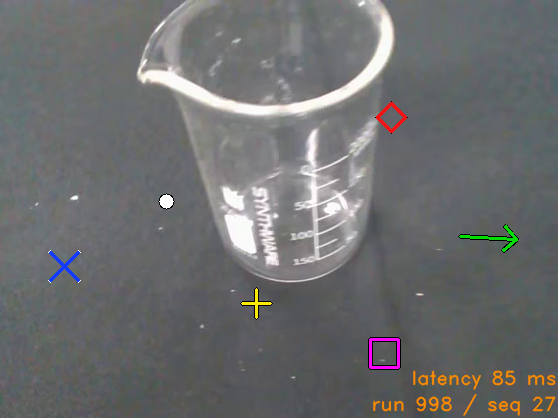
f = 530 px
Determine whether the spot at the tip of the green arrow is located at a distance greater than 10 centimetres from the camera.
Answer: Yes
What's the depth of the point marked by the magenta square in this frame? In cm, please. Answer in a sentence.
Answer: The z-distance from the camera to the point marked by the magenta square is 19.5 centimetres.
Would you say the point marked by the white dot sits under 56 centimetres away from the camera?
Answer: Yes
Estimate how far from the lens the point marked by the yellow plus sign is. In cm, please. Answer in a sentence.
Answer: Seen from the camera, the point marked by the yellow plus sign lies at a depth of 21.0 centimetres.
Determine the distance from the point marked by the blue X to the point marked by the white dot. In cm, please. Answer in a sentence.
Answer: The Euclidean distance from the point marked by the blue X to the point marked by the white dot measures 5.1 centimetres.
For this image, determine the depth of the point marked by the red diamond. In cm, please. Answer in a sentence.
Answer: The distance from the camera to the point marked by the red diamond is 26.6 centimetres.
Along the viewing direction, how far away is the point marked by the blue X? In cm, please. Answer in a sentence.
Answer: The point marked by the blue X has a depth from the camera of 22.7 centimetres.
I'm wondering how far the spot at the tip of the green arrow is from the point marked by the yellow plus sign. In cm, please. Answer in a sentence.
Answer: A string stretched from the point marked by the yellow plus sign to the spot at the tip of the green arrow would measure 10.9 centimetres.
